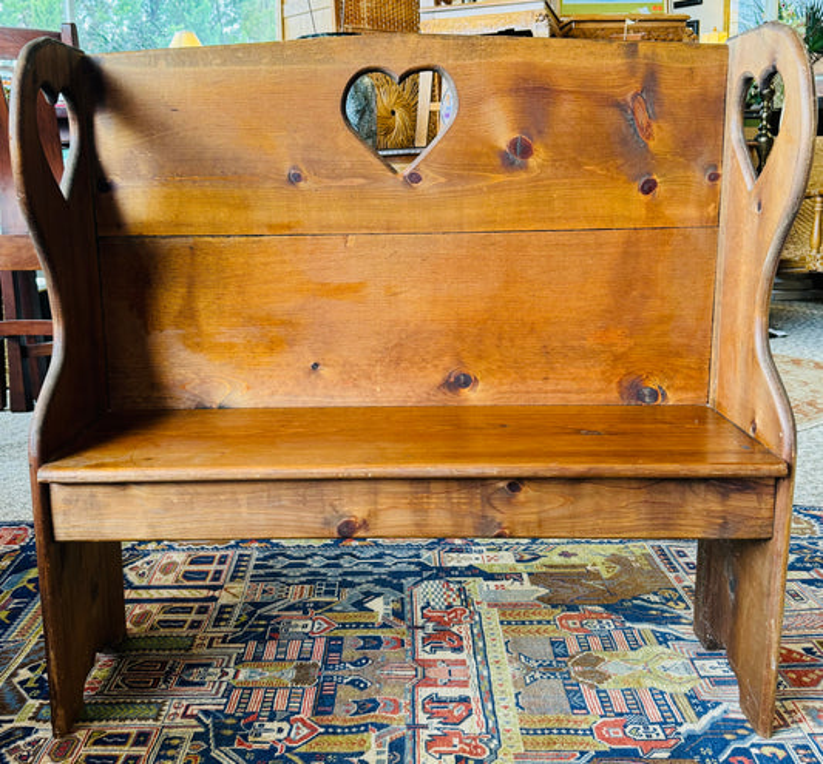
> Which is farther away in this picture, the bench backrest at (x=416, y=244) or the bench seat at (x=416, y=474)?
bench backrest
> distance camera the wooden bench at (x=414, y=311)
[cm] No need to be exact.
216
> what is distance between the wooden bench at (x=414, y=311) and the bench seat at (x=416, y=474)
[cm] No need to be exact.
40
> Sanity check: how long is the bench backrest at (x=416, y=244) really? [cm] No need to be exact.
103
